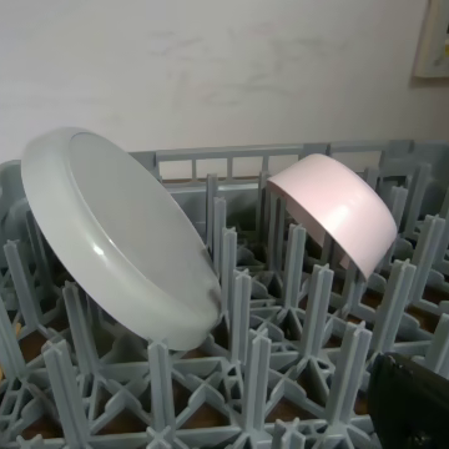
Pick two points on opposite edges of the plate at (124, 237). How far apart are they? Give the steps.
Physical size ≈ 16.6 cm
Edges: (40, 136), (204, 337)
Apparent size = sqrt((204 - 40)^2 + (337 - 136)^2) = 259 px
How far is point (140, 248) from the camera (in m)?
0.246
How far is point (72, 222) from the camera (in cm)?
21.5
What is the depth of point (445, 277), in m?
0.391
